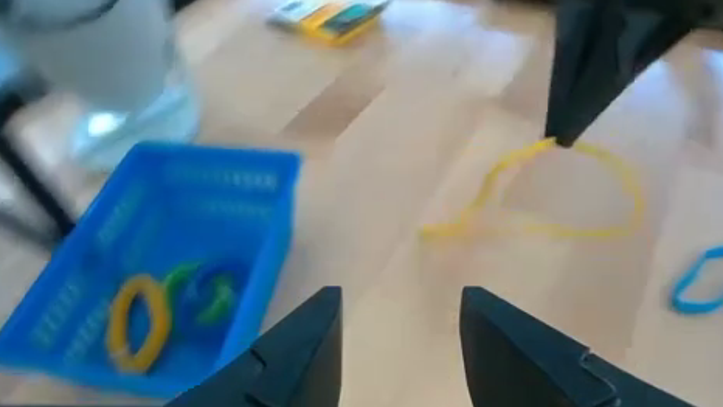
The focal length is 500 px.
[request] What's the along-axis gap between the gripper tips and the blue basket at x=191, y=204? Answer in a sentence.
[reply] Counting only the direction the gripper points, the blue basket is ahead of the jaw tips by 8.9 inches.
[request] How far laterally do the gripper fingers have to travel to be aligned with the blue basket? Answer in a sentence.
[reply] The off-center distance of the blue basket from the gripper centerline is 4.8 inches left.
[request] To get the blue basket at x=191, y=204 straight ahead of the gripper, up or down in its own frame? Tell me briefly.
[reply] It's down.
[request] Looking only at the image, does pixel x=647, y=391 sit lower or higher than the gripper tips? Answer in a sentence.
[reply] In the image, pixel x=647, y=391 appears lower than the gripper tips.
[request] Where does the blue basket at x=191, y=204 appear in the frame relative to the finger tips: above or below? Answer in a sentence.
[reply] In the frame, the blue basket at x=191, y=204 is above the finger tips.
